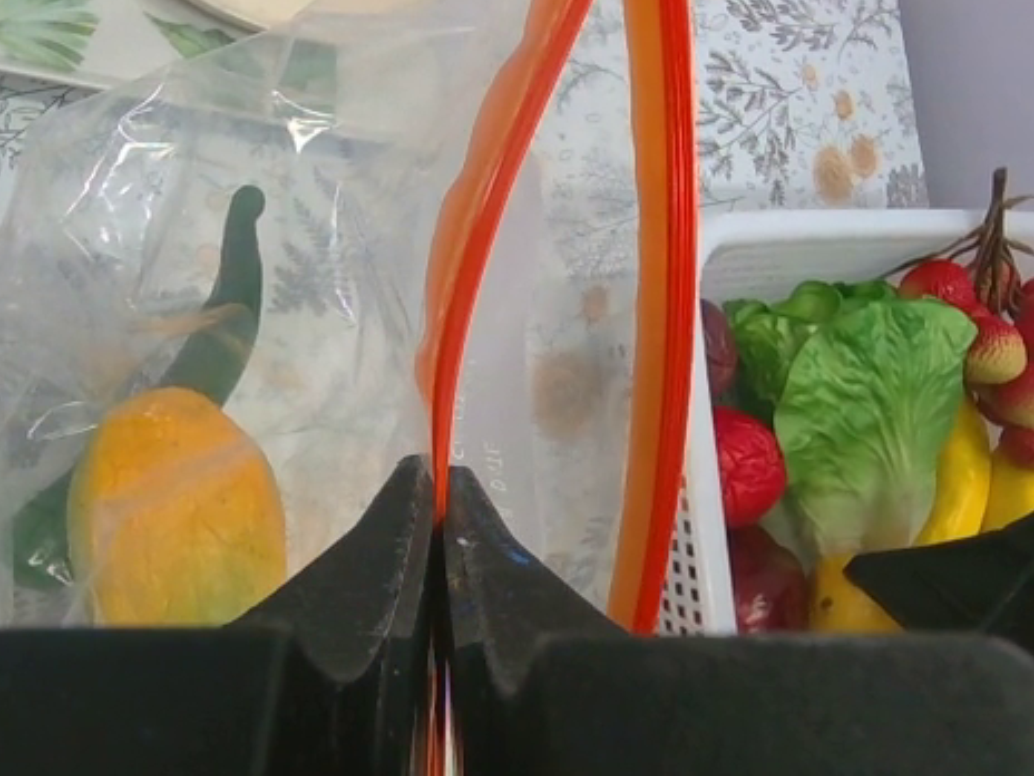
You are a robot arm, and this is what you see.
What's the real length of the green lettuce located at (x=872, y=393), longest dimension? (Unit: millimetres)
135

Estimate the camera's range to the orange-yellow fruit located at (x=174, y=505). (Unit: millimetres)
242

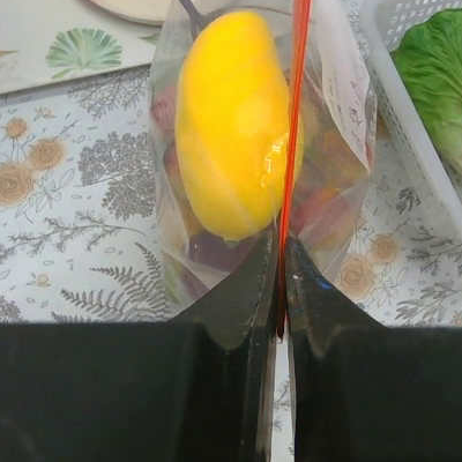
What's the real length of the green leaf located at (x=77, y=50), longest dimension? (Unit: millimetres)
69

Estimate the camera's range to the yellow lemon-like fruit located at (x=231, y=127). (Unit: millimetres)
183

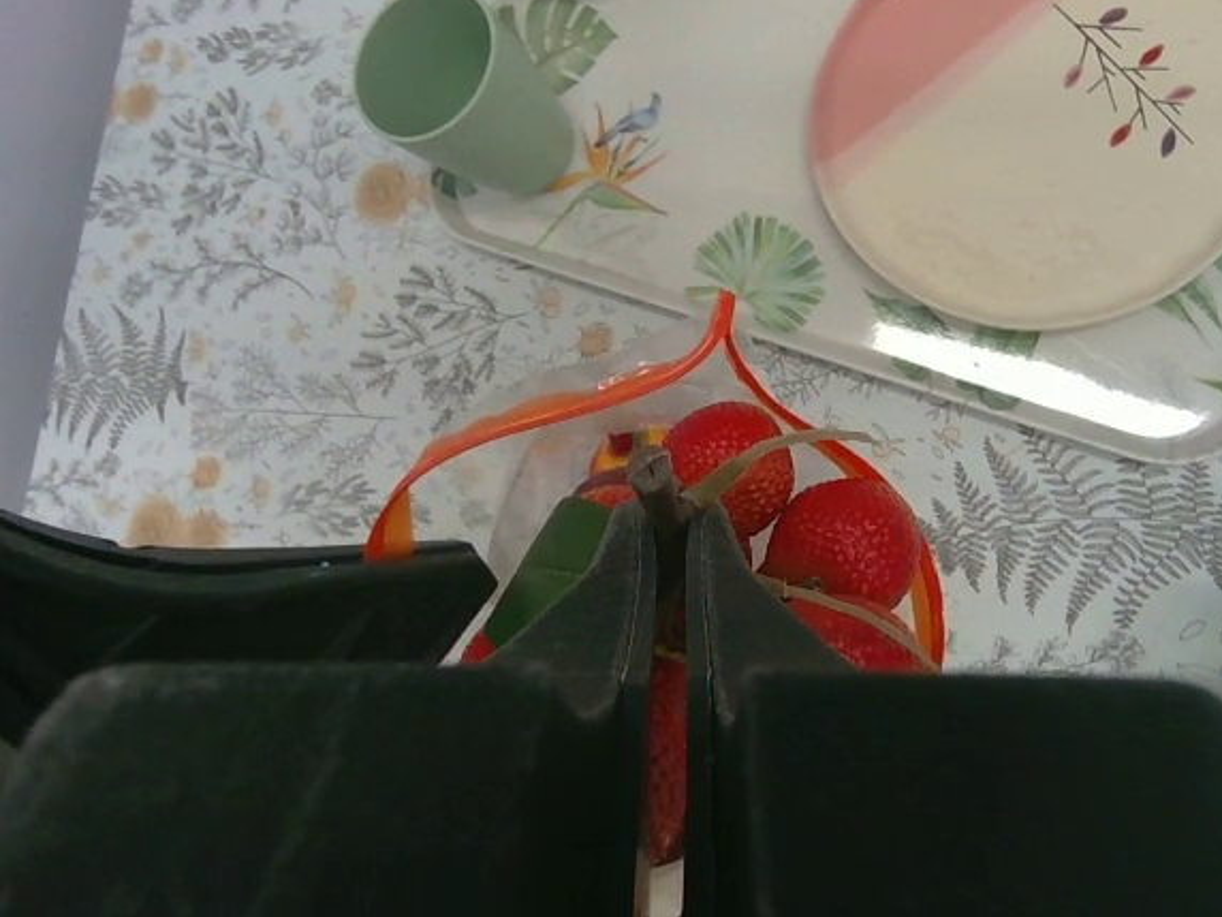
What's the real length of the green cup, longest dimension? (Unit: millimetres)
116

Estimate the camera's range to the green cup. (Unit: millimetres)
420

